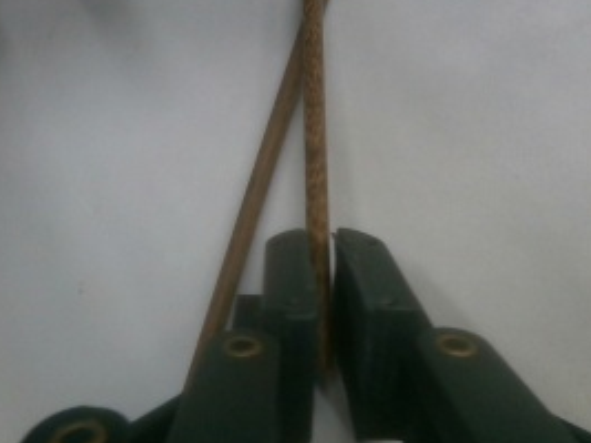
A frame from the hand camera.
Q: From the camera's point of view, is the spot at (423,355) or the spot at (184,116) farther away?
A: the spot at (184,116)
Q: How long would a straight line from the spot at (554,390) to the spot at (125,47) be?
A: roughly 15.2 centimetres
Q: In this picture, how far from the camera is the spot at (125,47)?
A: roughly 15.4 centimetres
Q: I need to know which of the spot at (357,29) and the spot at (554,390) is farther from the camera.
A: the spot at (357,29)
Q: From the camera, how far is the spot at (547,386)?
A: roughly 10.2 centimetres
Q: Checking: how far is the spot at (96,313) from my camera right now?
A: roughly 11.4 centimetres
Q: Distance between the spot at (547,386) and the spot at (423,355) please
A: roughly 5.4 centimetres
